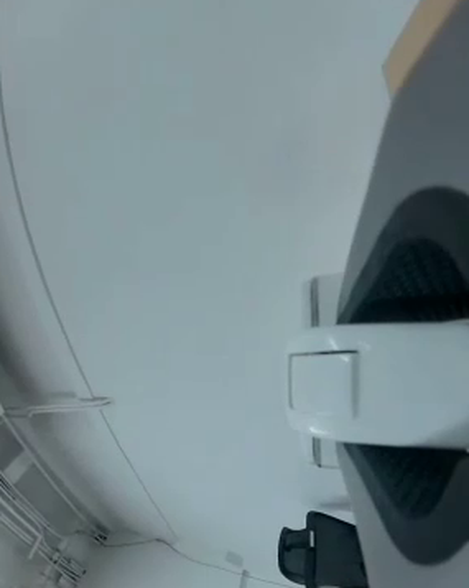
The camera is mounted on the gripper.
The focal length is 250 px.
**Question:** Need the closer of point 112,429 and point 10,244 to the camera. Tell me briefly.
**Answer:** Point 112,429 and point 10,244 differ in depth, and the closer of them is point 10,244.

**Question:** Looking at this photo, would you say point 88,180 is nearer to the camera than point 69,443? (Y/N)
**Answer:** Y

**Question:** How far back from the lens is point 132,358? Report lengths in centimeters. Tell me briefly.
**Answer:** The distance from the camera to point 132,358 is 91.5 cm.

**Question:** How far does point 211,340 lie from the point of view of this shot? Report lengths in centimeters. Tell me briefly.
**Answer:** Point 211,340 has a depth from the camera of 82.8 cm.

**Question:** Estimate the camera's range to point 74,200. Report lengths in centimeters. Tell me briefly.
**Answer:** Along the camera's viewing axis, point 74,200 is 79.5 cm out.

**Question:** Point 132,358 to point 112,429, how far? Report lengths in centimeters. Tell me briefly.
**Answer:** Point 132,358 and point 112,429 are 51.1 cm apart.

